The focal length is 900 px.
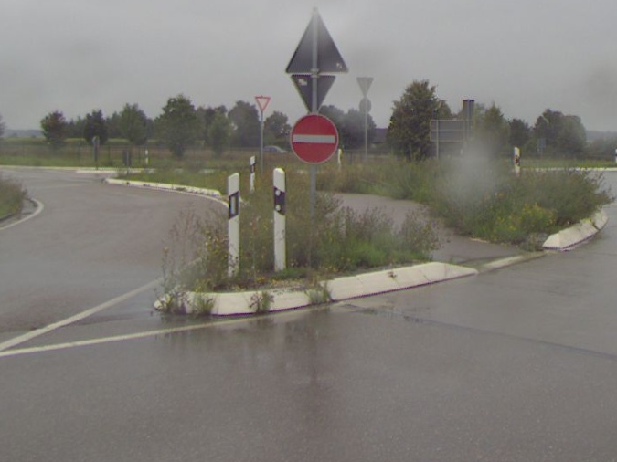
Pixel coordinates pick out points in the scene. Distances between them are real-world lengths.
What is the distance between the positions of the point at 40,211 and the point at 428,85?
3842 cm

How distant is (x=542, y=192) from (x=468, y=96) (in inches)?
1108

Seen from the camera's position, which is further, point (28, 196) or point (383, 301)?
point (28, 196)

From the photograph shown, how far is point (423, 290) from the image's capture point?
10445 mm

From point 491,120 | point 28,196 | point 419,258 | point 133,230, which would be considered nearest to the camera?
point 419,258

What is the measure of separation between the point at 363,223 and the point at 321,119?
1.46 m

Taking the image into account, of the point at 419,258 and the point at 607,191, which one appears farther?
the point at 607,191

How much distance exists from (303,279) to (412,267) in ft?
5.42

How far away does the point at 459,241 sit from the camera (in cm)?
1320

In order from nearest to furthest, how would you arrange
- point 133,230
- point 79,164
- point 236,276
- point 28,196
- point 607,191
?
point 236,276, point 133,230, point 607,191, point 28,196, point 79,164

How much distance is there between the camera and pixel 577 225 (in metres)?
14.3

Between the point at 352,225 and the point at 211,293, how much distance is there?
361 cm

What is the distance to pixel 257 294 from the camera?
8.66 metres

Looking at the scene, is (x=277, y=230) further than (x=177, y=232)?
Yes

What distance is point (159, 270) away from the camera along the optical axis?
863 centimetres

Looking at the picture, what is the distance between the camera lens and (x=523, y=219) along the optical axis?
13505mm

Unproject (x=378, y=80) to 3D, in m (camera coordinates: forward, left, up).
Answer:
(10.92, -0.87, 1.77)

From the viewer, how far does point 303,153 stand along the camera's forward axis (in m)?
11.1

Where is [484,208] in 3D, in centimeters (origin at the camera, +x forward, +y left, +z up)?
(1436, -281, 34)

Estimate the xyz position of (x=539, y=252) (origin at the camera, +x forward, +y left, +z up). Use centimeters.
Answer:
(1327, -342, -30)

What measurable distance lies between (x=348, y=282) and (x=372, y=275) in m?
0.40

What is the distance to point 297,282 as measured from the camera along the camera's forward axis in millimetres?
9169

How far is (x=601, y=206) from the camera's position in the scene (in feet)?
58.6
